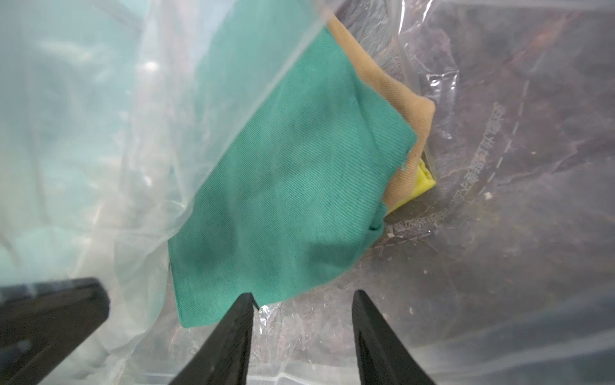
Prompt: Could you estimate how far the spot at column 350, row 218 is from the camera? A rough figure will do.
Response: approx. 115 millimetres

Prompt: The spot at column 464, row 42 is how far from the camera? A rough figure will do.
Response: approx. 168 millimetres

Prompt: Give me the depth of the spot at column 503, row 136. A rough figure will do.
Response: approx. 136 millimetres

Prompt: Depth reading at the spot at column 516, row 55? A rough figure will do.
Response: approx. 143 millimetres

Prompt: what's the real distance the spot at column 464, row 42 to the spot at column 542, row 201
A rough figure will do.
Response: approx. 124 millimetres

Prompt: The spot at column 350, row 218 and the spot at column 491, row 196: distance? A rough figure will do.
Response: approx. 92 millimetres

